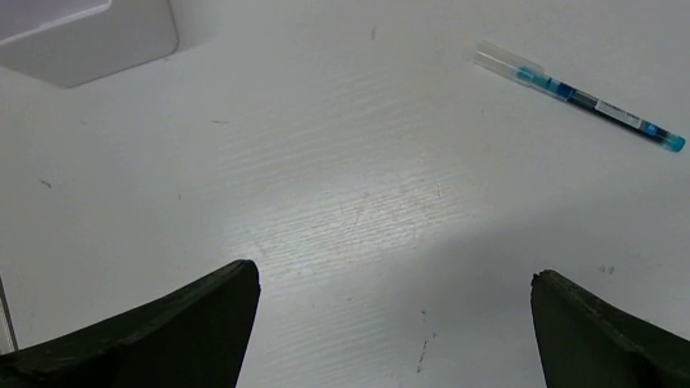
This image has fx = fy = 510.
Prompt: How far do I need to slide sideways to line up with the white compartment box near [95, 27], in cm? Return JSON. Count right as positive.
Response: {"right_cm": -17.1}

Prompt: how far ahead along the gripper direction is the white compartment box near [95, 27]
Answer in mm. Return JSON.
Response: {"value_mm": 175}

